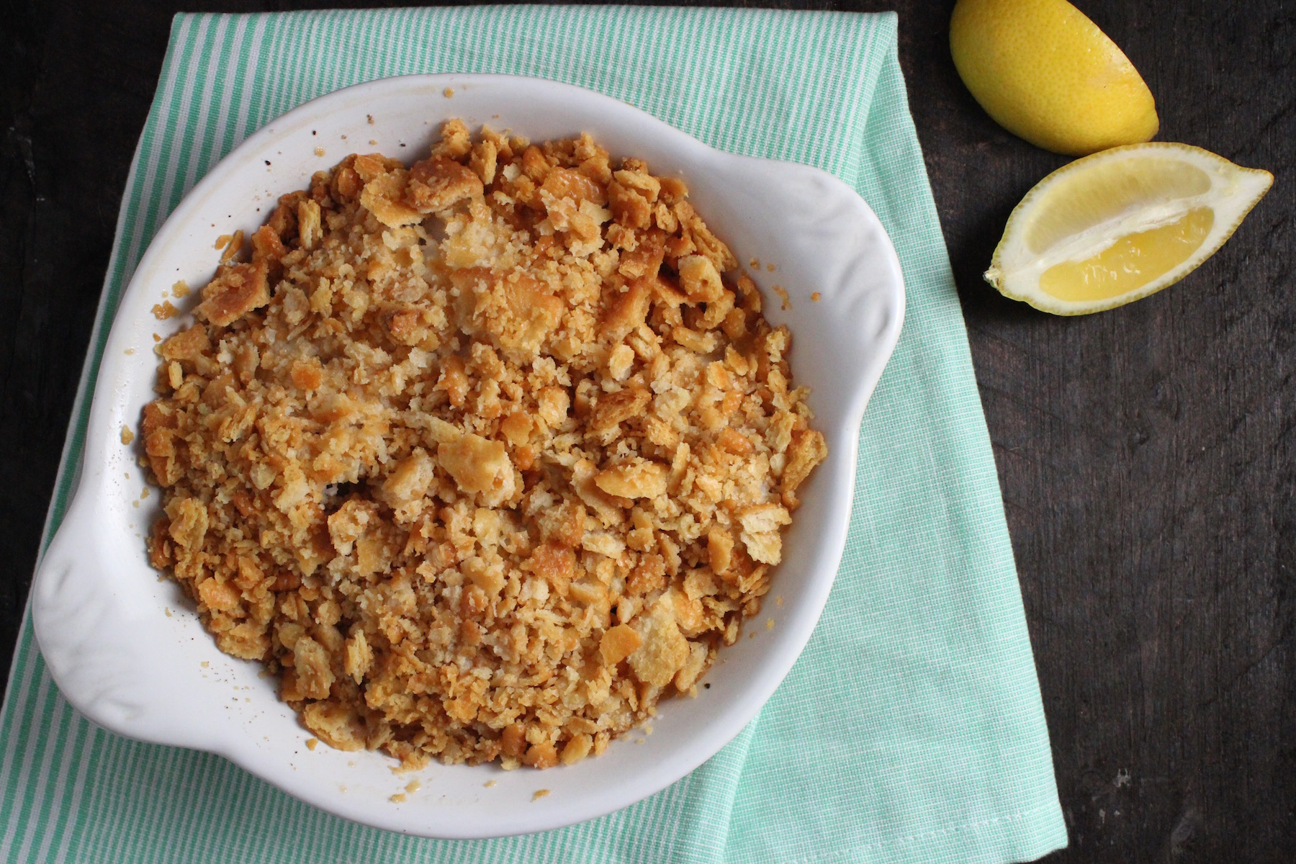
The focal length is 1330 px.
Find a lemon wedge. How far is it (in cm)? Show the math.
Location: (1120, 225)
Edge pixels: (985, 277), (1265, 171)
Apparent size = sqrt((1265 - 985)^2 + (277 - 171)^2) = 299 px
True size: about 9.4 cm
Depth = focal length * true size / apparent size = 1330 * 9.4 / 299 = 41.8 cm
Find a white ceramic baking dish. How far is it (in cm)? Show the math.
Location: (227, 697)
Edge pixels: (58, 684), (875, 225)
Apparent size = sqrt((875 - 58)^2 + (684 - 225)^2) = 937 px
True size: about 23.9 cm
Depth = focal length * true size / apparent size = 1330 * 23.9 / 937 = 33.9 cm
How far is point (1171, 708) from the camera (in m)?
0.446
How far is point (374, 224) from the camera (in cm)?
33.7
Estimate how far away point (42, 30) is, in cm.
43.0
